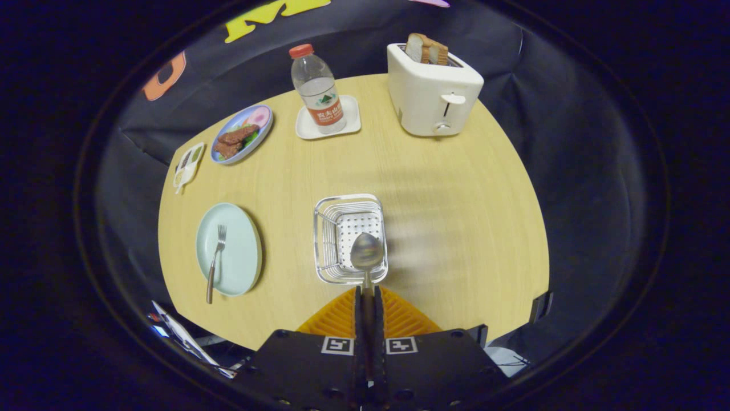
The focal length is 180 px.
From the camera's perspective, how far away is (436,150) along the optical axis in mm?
319

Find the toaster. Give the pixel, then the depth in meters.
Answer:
(433, 94), 0.194 meters

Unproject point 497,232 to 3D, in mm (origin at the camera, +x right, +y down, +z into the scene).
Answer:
(223, 46, 264)

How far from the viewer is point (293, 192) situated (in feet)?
1.020

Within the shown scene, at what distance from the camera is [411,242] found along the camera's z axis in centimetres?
27.2

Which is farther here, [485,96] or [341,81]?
[485,96]

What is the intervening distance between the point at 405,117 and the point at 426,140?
0.244ft

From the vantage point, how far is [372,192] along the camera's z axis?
0.300 m

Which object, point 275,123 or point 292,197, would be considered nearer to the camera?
point 292,197

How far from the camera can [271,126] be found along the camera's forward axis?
369 millimetres

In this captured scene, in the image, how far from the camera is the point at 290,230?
0.290 meters

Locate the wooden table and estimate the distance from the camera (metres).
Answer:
(456, 188), 0.294 metres

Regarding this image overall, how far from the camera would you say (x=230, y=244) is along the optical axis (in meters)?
0.284

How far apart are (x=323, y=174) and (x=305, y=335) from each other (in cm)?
29.5

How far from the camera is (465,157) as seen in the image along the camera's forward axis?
12.25 inches

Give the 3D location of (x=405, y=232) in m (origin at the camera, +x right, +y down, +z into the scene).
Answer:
(0.054, 0.040, 0.277)

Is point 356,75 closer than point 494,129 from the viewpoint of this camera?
No

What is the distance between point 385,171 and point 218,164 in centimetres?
44.8

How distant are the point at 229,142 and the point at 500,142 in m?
0.647
